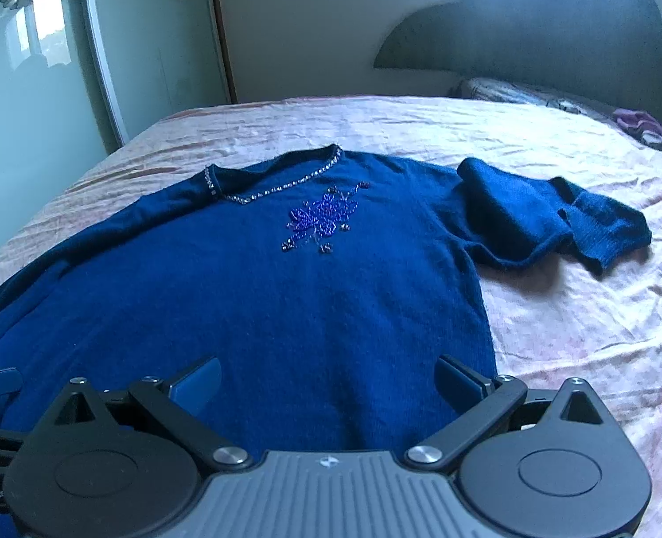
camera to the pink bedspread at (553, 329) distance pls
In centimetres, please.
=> The depth is 18.0 cm.
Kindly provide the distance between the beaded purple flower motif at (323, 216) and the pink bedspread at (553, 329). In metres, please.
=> The distance is about 0.211 m.
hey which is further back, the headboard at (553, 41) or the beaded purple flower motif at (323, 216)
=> Probably the headboard.
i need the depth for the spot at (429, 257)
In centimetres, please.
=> I'd say 23.9 cm.
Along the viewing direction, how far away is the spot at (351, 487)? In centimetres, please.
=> 4.7 cm from the camera.
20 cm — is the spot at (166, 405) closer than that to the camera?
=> yes
